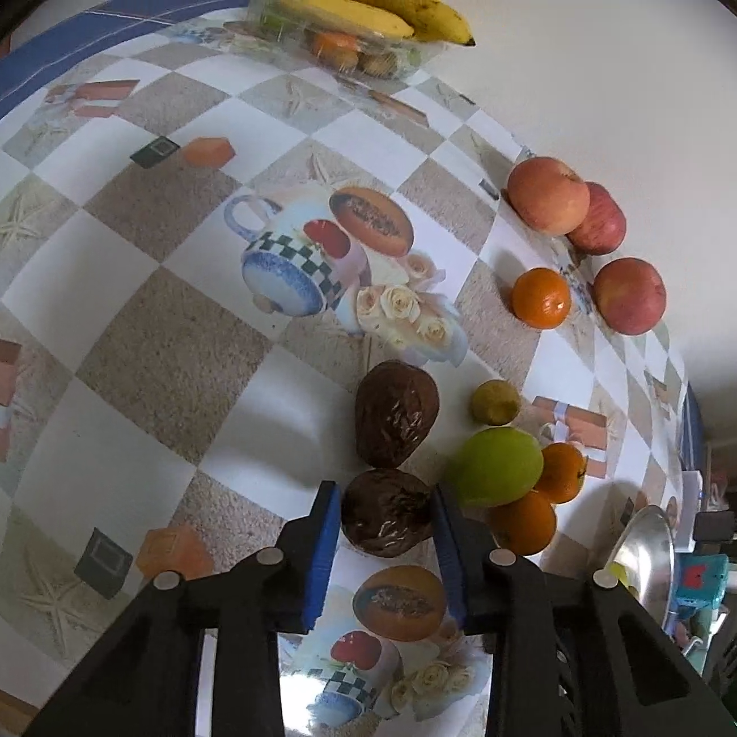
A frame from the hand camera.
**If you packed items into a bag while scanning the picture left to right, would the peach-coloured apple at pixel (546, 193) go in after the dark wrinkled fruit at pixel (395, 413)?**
yes

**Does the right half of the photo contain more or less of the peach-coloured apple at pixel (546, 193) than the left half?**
more

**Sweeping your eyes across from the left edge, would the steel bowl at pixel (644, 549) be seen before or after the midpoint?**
after

